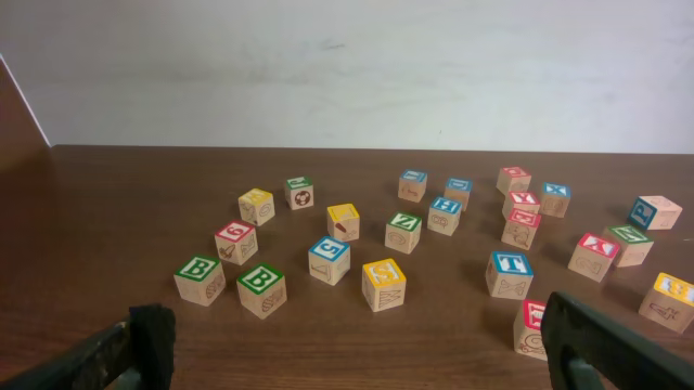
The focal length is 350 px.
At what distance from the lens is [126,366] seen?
0.237 ft

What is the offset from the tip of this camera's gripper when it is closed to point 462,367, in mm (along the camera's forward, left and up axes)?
(170, -88, -97)

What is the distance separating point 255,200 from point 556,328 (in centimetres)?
37.2

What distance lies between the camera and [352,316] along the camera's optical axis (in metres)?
0.308

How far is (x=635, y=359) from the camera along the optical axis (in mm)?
60

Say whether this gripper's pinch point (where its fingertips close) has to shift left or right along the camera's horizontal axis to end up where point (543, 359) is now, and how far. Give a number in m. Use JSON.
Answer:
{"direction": "right", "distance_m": 0.049}

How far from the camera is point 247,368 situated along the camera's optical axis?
265mm

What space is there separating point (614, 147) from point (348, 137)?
46.5cm

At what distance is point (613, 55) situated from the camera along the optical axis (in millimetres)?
534

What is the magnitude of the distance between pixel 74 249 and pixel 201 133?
0.295 meters

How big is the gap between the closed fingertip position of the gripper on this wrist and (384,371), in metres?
0.197

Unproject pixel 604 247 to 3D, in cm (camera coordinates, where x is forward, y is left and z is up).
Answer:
(34.1, -25.1, -5.1)

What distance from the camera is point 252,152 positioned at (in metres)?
0.614

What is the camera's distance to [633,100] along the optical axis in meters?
0.567

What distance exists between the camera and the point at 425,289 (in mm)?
334

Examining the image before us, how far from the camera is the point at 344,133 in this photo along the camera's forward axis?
0.614 m

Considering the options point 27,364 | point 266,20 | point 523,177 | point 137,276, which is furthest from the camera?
point 266,20

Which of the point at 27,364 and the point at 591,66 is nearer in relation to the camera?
the point at 27,364

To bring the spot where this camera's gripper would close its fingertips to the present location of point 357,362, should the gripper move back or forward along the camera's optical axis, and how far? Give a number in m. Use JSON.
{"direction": "forward", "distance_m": 0.174}

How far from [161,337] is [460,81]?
57.2cm

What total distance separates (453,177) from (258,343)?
372 millimetres

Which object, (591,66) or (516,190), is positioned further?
(591,66)

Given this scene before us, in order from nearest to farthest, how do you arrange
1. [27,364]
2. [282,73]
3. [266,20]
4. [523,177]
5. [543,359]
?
[543,359], [27,364], [523,177], [266,20], [282,73]

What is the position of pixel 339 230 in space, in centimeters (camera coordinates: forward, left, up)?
(38.8, 0.8, -3.8)

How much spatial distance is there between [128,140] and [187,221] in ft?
1.028

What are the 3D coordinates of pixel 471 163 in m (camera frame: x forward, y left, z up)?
(0.576, -0.202, 0.053)

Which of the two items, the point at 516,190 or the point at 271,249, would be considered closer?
the point at 271,249
